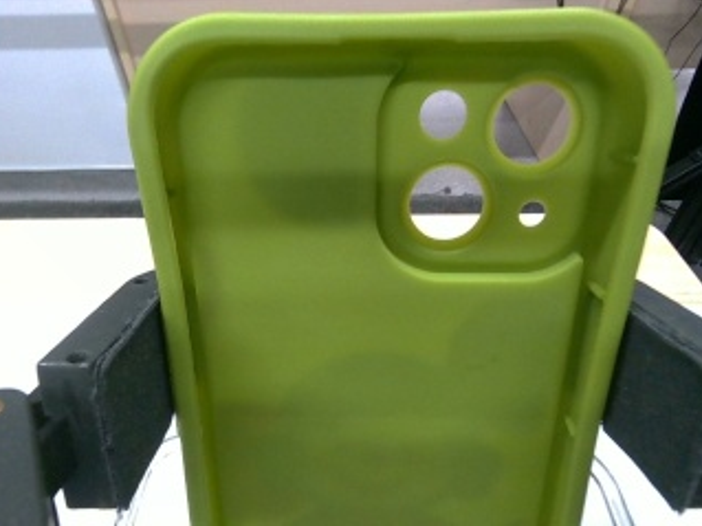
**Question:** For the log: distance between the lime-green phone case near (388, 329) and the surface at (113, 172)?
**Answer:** Around 148.0 cm, point to point.

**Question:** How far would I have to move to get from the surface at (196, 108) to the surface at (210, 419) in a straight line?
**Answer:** Estimated: 5.1 cm.

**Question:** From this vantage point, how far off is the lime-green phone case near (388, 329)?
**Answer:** Its depth is about 8.0 cm.

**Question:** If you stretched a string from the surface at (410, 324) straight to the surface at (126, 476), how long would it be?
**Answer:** That's roughly 4.8 cm.

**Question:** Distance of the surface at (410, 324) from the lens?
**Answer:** It's 8.0 cm away.

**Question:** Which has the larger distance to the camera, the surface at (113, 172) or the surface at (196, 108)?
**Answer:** The surface at (113, 172) is the more distant one.

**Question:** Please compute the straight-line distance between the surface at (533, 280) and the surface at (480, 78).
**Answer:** I'd say 3.2 cm.

